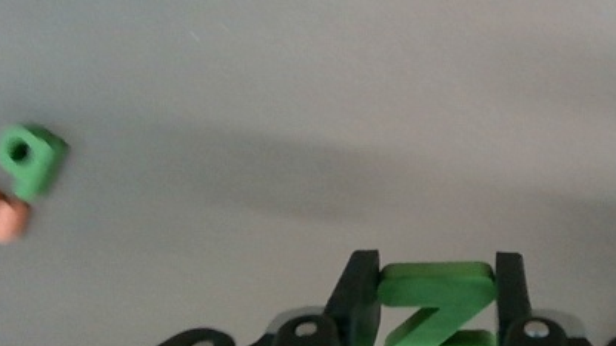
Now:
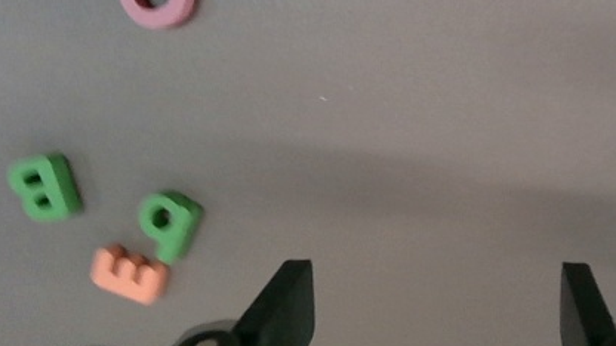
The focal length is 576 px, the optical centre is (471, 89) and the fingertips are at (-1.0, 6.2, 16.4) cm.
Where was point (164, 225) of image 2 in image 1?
[22, 160]
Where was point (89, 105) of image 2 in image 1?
out of view
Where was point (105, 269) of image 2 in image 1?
out of view
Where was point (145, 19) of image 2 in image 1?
out of view
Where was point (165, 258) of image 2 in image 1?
[23, 194]
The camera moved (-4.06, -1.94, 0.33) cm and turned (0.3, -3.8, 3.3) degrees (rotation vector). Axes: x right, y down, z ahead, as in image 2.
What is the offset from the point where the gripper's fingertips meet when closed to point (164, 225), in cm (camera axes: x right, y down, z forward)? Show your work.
In image 1: (22, 160)
Lens distortion: small
With the camera's turn undone = (22, 160) rotated by (-0.3, 3.8, -3.3) degrees = (85, 183)
Parallax in x = 85 - 164 = -79 px
Pixels from centre = 85 - 471 = -386 px
Depth = (focal length * move right - pixels from centre * move ahead) / parallax = (576 * (-4.06) - (-386) * 0.33) / (-79) = (-2338.56 - (-127.38)) / (-79) = -2211.18 / (-79) = 28.0 cm
Right of the camera ≈ -15.1 cm
Down from the camera ≈ 6.7 cm
From the fingertips = (right, down, depth) - fingertips = (-15.1, 6.7, 28.0) - (-1.0, 6.2, 16.4) = (-14.1, 0.5, 11.6) cm
Would the fingertips close on that exact spot? no
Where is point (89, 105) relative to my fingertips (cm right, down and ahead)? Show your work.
In image 1: out of view, so can't triangulate
Depth by eye ≈ 27.3 cm
Right of the camera ≈ -18.3 cm
Down from the camera ≈ 0.8 cm
From the fingertips = (right, down, depth) - fingertips = (-18.3, 0.8, 27.3) - (-1.0, 6.2, 16.4) = (-17.3, -5.4, 10.9) cm
Would the fingertips close on that exact spot? no
